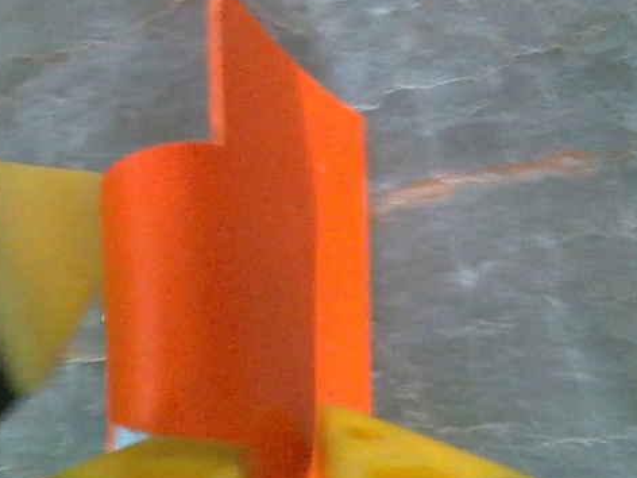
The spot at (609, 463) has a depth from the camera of 12.3 centimeters.
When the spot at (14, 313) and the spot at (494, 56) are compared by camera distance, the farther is the spot at (494, 56).
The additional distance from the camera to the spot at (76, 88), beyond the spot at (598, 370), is 5.5 centimeters.
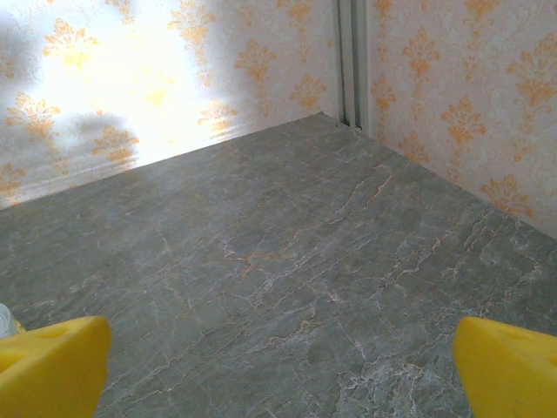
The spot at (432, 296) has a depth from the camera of 22.6 centimeters.
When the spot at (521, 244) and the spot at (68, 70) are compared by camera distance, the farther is the spot at (68, 70).
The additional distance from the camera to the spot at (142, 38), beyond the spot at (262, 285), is 15.2 centimeters.
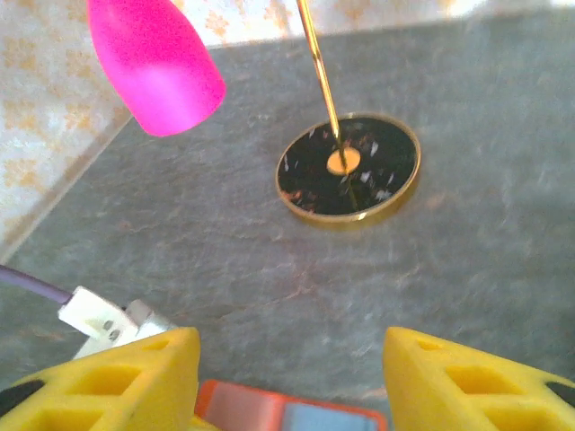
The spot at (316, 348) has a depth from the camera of 28.6 centimeters.
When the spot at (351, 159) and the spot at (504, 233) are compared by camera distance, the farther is the spot at (351, 159).
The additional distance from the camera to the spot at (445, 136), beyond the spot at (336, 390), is 11.9 centimeters.
